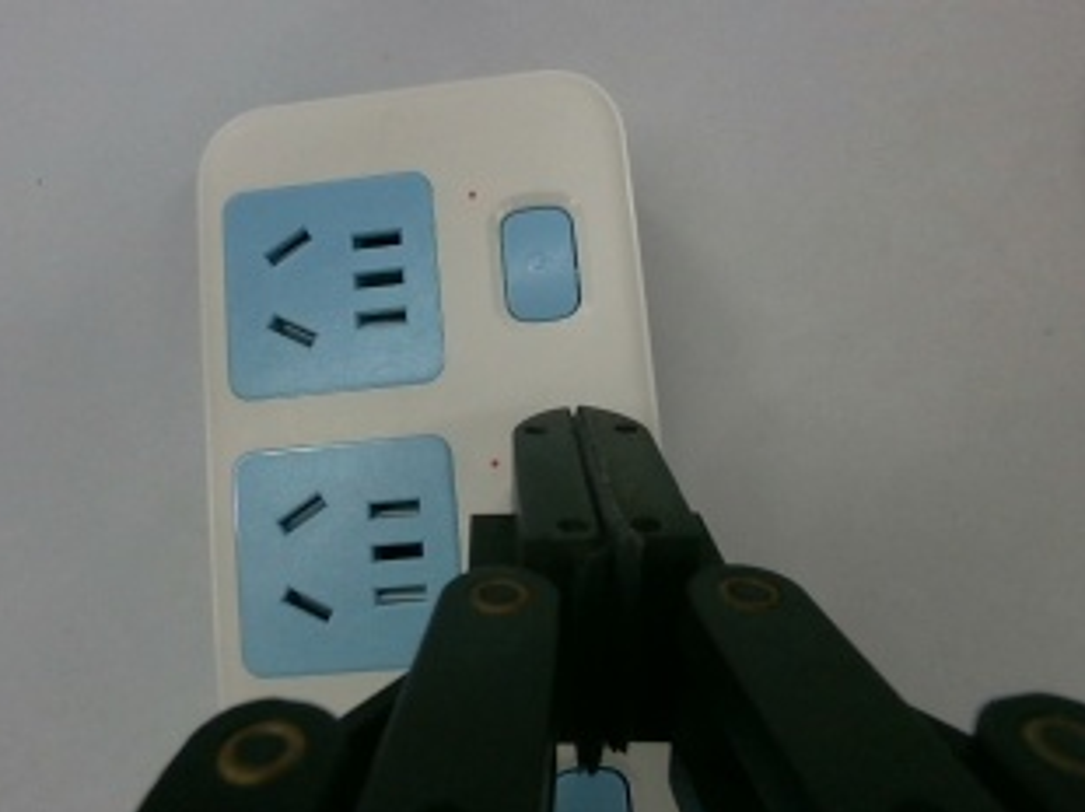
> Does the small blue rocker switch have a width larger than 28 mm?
Nope
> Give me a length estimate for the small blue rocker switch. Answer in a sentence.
Measured end to end, the small blue rocker switch is approximately 18 mm.
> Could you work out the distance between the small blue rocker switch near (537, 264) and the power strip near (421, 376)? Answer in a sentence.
Measured in 3D, the distance from the small blue rocker switch to the power strip is 25 mm.
